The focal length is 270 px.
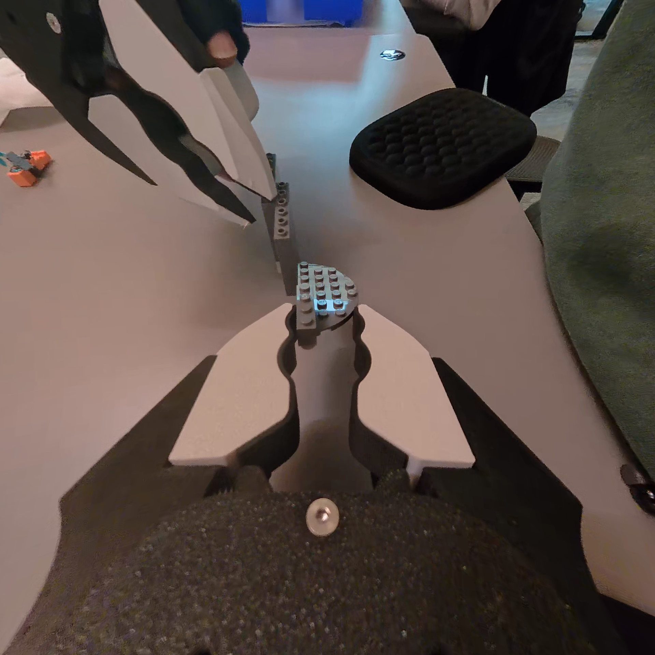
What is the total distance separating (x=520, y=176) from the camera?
0.32 m

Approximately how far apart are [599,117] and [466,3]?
74.5 cm

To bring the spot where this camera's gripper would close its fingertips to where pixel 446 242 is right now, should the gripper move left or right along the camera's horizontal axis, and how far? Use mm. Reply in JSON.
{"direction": "right", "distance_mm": 98}

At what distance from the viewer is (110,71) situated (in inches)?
5.41

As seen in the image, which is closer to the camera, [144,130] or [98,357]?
[144,130]

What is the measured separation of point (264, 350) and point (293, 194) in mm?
206

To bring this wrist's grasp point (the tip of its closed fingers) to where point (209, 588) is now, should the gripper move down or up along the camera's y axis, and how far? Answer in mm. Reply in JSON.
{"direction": "down", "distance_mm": 48}

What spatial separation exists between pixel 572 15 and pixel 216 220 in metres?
0.99

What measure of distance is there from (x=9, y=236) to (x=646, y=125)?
17.84 inches

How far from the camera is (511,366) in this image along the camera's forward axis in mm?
172

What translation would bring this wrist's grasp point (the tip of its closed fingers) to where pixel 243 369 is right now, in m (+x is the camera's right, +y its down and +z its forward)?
(-0.025, 0.022, -0.057)

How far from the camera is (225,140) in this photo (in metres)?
0.13

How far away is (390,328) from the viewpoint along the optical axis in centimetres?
10.9

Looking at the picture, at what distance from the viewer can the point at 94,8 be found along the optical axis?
112 millimetres

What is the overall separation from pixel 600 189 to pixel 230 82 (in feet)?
0.71

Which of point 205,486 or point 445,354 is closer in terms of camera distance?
point 205,486

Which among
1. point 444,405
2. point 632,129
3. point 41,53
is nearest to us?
point 444,405

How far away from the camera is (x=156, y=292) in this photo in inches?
8.02

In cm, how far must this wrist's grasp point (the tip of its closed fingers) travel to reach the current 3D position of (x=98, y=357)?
15.6

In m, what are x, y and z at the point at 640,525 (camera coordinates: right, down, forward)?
(0.151, 0.095, 0.133)

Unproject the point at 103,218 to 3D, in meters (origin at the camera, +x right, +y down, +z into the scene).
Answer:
(-0.197, -0.096, 0.243)

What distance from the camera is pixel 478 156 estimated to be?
0.793 ft

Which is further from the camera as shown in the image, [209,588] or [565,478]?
[565,478]

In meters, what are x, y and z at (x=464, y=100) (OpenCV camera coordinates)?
(0.143, -0.237, 0.288)

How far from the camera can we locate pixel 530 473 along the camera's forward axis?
6.1 cm

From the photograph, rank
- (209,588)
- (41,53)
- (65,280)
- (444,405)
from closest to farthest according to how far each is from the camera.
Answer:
(209,588) → (444,405) → (41,53) → (65,280)

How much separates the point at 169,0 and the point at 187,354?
162 millimetres
